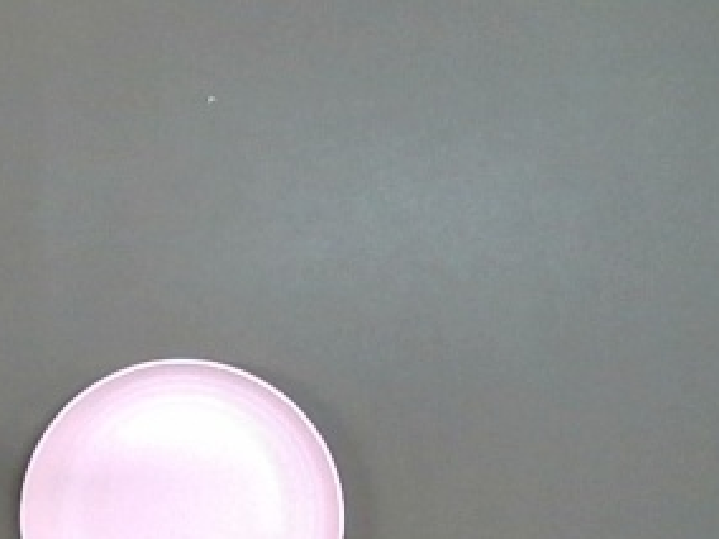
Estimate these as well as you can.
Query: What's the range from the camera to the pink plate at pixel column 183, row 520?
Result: 23.0 inches
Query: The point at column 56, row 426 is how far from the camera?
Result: 22.3 inches
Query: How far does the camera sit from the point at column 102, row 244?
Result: 23.5 inches
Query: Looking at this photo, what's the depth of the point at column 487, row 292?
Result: 24.6 inches
